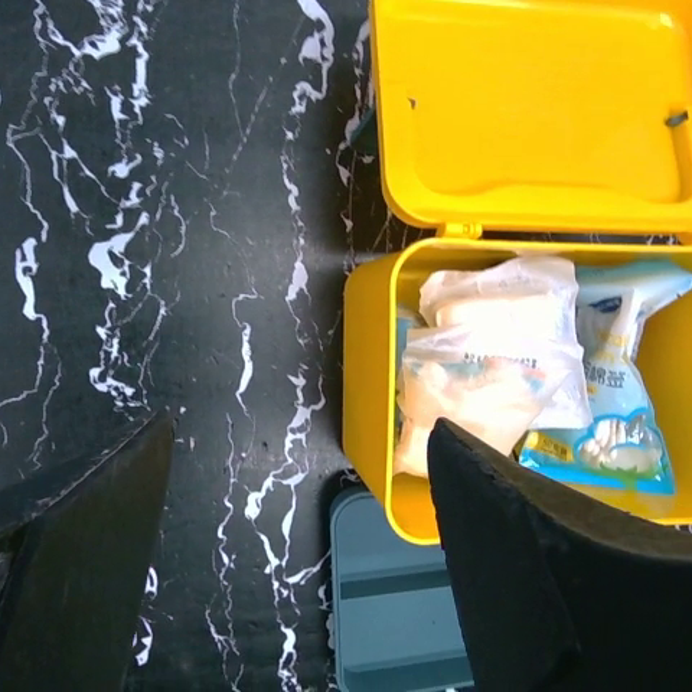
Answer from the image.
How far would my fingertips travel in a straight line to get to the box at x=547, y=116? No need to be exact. 11 in
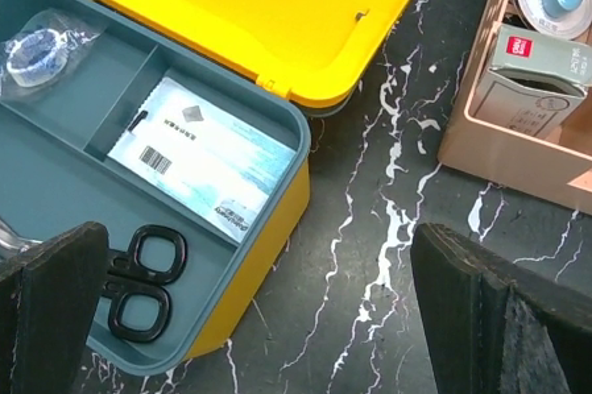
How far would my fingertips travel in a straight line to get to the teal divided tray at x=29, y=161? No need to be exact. 8 in
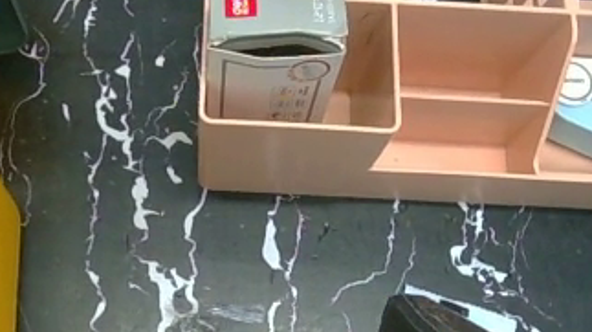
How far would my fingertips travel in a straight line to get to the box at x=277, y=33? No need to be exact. 6 in
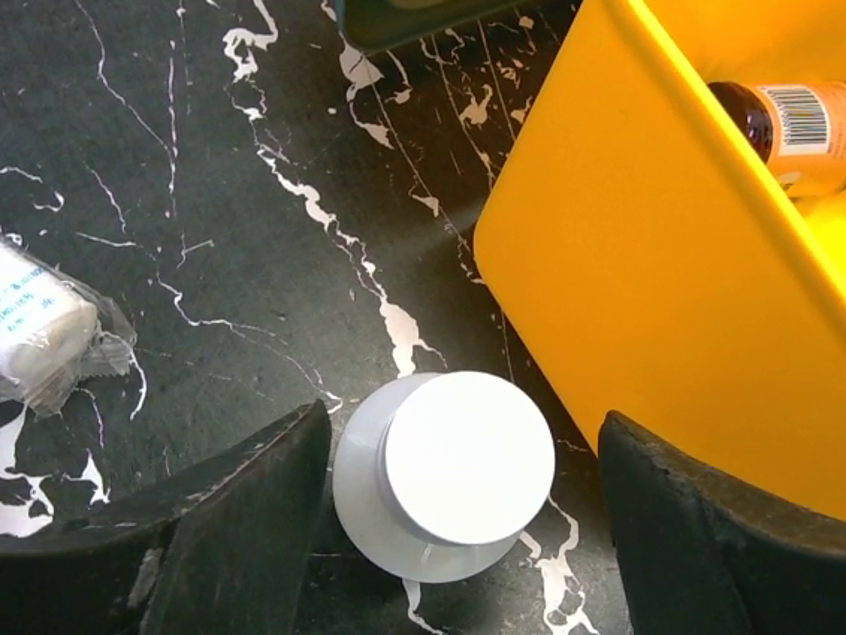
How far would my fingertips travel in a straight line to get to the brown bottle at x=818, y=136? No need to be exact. 7 in
